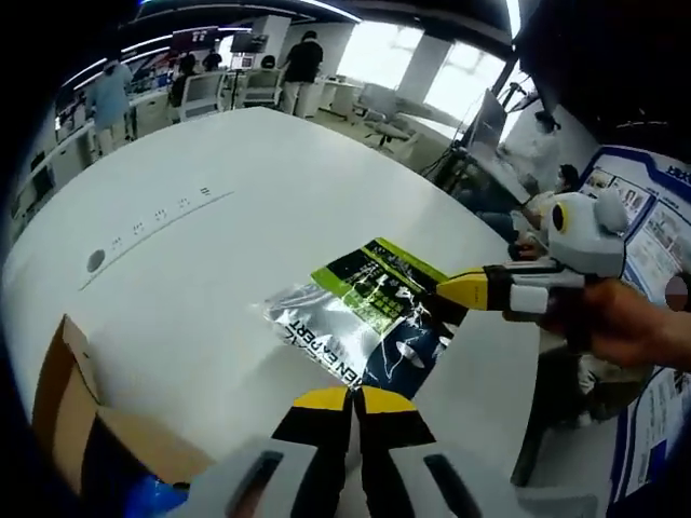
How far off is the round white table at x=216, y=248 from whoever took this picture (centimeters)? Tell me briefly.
The round white table at x=216, y=248 lies at roughly 23.3 centimeters from the camera.
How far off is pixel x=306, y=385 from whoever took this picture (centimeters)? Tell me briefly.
Pixel x=306, y=385 lies at roughly 17.9 centimeters from the camera.
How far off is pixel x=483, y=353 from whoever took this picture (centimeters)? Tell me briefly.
Pixel x=483, y=353 lies at roughly 25.6 centimeters from the camera.
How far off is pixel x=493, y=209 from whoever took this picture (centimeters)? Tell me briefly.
Pixel x=493, y=209 lies at roughly 135.5 centimeters from the camera.
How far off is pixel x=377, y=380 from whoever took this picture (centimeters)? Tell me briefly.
Pixel x=377, y=380 lies at roughly 13.7 centimeters from the camera.
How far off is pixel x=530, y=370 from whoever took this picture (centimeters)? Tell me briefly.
Pixel x=530, y=370 lies at roughly 26.0 centimeters from the camera.
